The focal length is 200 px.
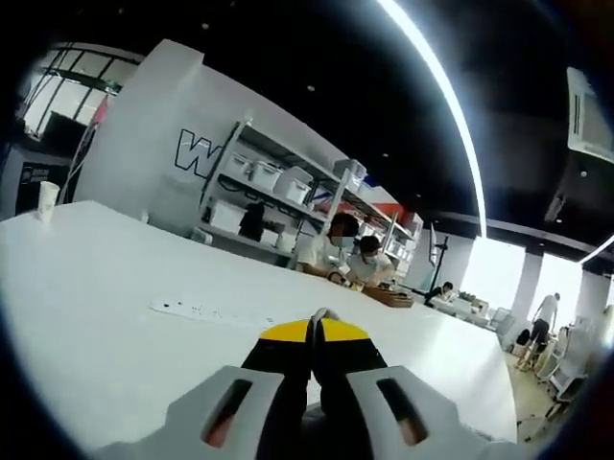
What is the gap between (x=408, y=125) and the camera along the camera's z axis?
226.5cm

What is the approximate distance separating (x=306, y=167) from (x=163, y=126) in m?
1.93

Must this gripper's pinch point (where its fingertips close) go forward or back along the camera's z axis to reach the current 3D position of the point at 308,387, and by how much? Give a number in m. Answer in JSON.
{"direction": "forward", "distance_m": 0.101}

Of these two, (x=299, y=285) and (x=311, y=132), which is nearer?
(x=299, y=285)

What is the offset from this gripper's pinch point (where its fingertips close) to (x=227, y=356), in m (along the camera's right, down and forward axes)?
(-0.117, 0.133, 0.108)

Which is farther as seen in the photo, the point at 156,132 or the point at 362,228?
the point at 362,228

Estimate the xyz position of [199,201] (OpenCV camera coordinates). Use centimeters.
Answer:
(-101.8, -25.5, 164.4)

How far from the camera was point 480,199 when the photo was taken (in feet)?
8.12

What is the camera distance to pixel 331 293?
2.982 ft

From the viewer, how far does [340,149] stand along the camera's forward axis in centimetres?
338.6

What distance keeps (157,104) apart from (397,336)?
9.739 ft

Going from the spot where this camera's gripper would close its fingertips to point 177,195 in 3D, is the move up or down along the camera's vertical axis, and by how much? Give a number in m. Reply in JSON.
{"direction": "up", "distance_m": 0.350}

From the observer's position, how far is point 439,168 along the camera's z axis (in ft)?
9.33

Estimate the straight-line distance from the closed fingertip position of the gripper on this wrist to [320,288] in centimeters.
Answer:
85.2

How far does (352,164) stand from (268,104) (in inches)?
59.32

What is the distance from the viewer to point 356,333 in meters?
0.08

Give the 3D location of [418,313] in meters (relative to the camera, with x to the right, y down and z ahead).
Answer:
(0.673, 0.524, 1.052)

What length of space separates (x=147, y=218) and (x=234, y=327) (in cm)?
124.7

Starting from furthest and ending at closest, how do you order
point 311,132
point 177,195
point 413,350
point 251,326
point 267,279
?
1. point 311,132
2. point 177,195
3. point 267,279
4. point 413,350
5. point 251,326

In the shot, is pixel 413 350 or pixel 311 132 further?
pixel 311 132

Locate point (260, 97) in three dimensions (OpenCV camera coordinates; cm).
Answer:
(-70.5, -186.6, 235.4)

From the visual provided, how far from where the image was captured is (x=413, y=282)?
16.811 ft

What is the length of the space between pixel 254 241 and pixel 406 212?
404.4 cm

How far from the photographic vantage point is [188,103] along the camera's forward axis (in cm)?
179.8

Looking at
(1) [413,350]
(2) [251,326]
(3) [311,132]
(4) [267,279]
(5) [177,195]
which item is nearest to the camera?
(2) [251,326]

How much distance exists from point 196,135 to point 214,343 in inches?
99.35

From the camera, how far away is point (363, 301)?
968mm
